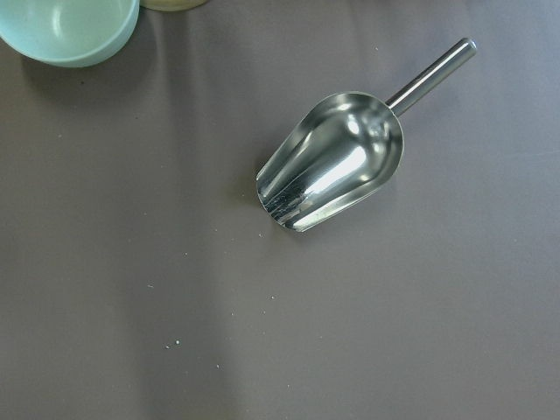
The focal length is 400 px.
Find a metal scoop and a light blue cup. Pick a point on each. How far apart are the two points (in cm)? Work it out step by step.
Metal scoop: at (341, 153), depth: about 38.3 cm
Light blue cup: at (59, 32), depth: about 39.8 cm
Difference in the image plane: about 30.2 cm
Depth difference = 39.8 - 38.3 = 1.5 cm
Straight-line distance = sqrt(difference in the image plane^2 + depth difference^2) = sqrt(30.2^2 + 1.5^2) = 30.2 cm
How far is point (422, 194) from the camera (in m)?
0.41
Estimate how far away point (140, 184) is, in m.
0.40
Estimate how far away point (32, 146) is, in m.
0.40
